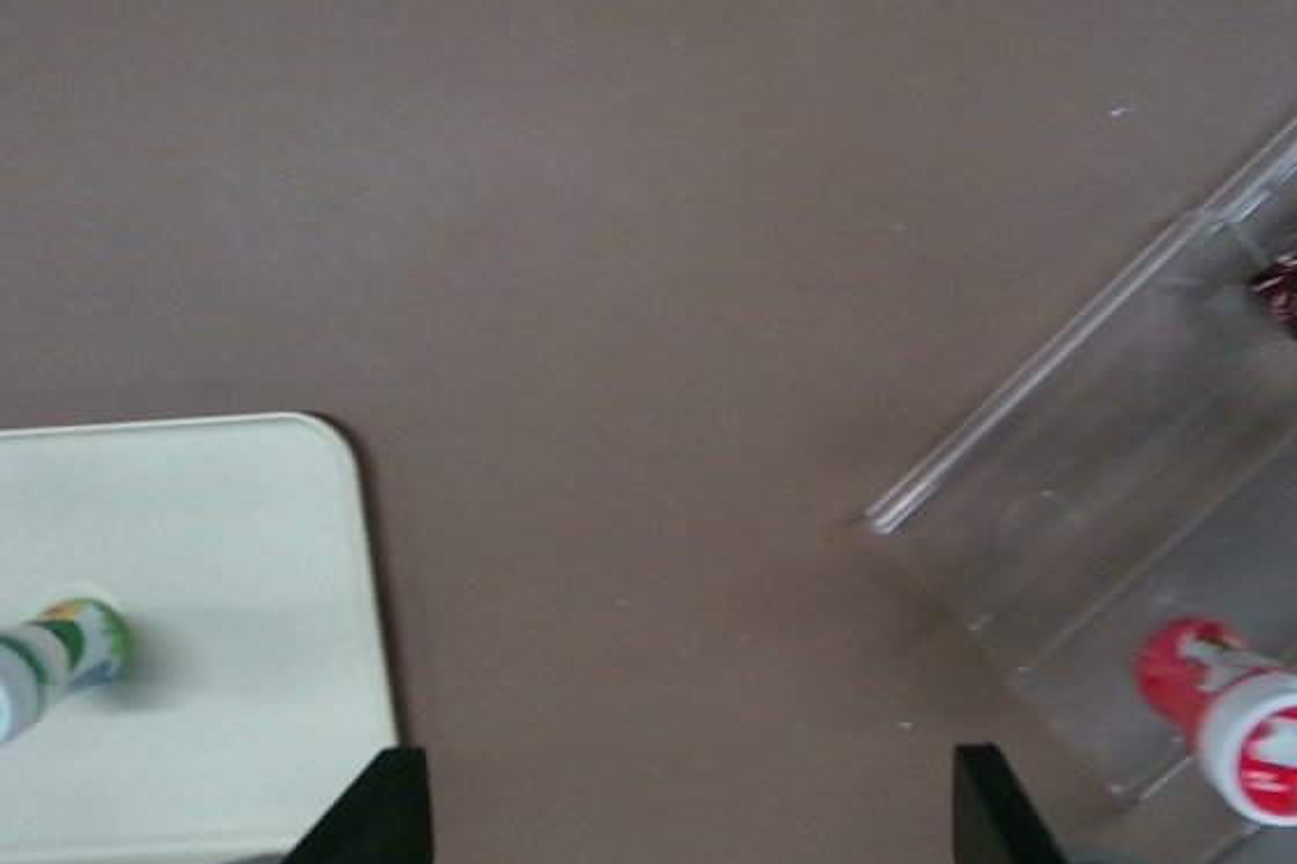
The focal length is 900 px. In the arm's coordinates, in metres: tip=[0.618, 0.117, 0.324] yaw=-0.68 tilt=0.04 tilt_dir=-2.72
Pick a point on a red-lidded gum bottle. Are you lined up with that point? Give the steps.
Red-lidded gum bottle: pixel (1251, 728)
Going straight down, the gripper lands at: (746, 447)
Error right in the image ≈ 0.188 m
Error up in the image ≈ -0.081 m
Image right, in the arm's axes = (cos(yaw), sin(yaw)) = (cos(-0.68), sin(-0.68)) = (0.778, -0.629)
Image up, in the arm's axes = (-sin(yaw), cos(yaw)) = (0.629, 0.778)
Move = error right × image right + error up × image up = 0.188 × (0.778, -0.629) + (-0.081) × (0.629, 0.778) = (0.095, -0.181) m
Target = tip + move = (0.618, 0.117) + (0.095, -0.181) = (0.713, -0.064) m
Length of the move = √(0.095² + (-0.181)²) = 0.204 m
Lined up (within 0.02 m)? 0.204 ≥ 0.02, so no
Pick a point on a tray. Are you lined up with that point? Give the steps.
Tray: pixel (235, 561)
Going straight down, the gripper lands at: (746, 447)
Error right in the image ≈ -0.287 m
Error up in the image ≈ -0.059 m
Image right, in the arm's axes = (cos(yaw), sin(yaw)) = (cos(-0.68), sin(-0.68)) = (0.778, -0.629)
Image up, in the arm's axes = (-sin(yaw), cos(yaw)) = (0.629, 0.778)
Move = error right × image right + error up × image up = -0.287 × (0.778, -0.629) + (-0.059) × (0.629, 0.778) = (-0.260, 0.135) m
Target = tip + move = (0.618, 0.117) + (-0.260, 0.135) = (0.358, 0.252) m
Length of the move = √((-0.260)² + 0.135²) = 0.293 m
Lined up (within 0.02 m)? 0.293 ≥ 0.02, so no
